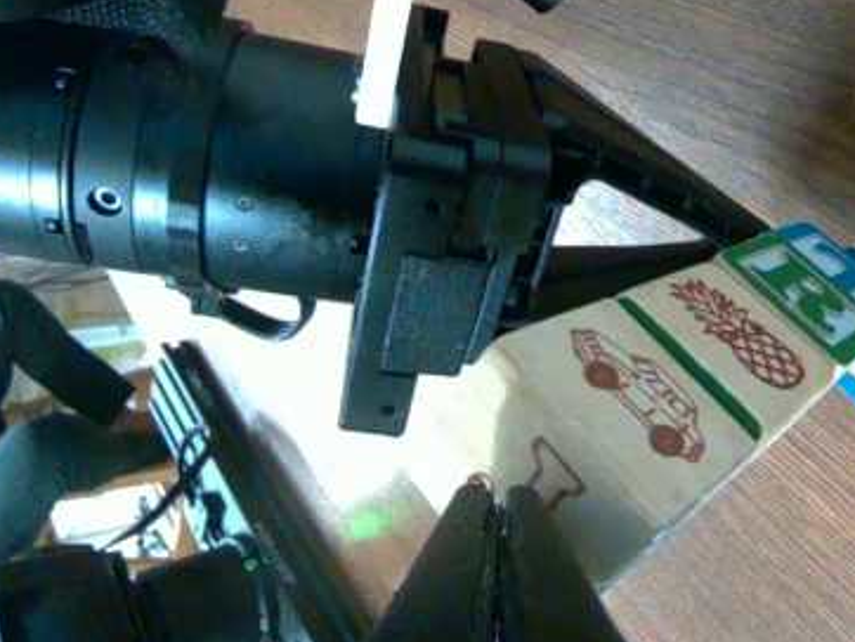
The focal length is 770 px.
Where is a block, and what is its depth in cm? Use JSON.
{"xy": [771, 367], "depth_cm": 12.6}
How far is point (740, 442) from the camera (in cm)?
10.9
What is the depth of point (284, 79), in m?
0.15
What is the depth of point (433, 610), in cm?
6.3
